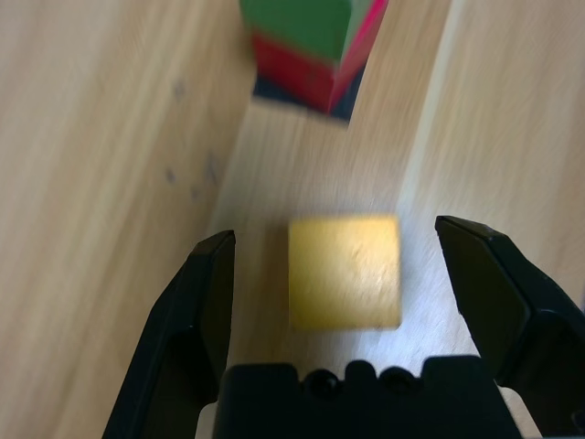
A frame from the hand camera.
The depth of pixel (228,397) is 59 millimeters.
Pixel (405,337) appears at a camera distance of 157 millimeters.
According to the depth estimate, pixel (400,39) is 175 millimeters from the camera.
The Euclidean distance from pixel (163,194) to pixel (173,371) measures 107 millimeters.
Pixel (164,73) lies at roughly 173 millimeters from the camera.
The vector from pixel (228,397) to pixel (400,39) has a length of 177 millimeters.
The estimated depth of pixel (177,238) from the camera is 163 millimeters.
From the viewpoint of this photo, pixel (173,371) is 74 millimeters away.
